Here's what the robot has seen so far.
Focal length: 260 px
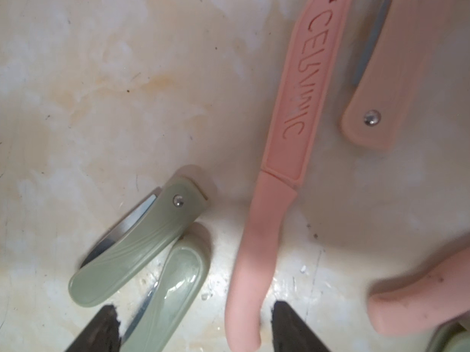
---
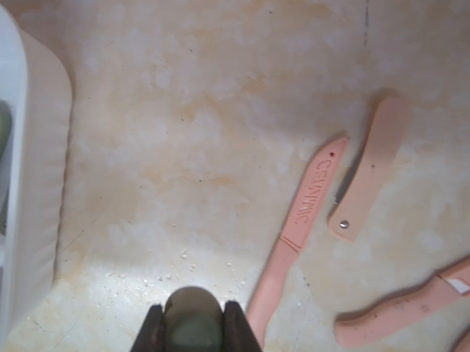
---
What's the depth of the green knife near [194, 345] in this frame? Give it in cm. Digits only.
8.2
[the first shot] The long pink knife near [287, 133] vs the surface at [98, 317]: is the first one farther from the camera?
yes
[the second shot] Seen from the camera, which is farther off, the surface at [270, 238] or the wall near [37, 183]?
surface at [270, 238]
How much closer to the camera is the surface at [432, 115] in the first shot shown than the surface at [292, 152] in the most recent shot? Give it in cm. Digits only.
8.6
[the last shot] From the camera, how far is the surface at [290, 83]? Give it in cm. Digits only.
20.4
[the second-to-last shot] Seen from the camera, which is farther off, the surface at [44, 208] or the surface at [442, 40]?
surface at [44, 208]
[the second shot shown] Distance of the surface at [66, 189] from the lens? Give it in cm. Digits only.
20.5
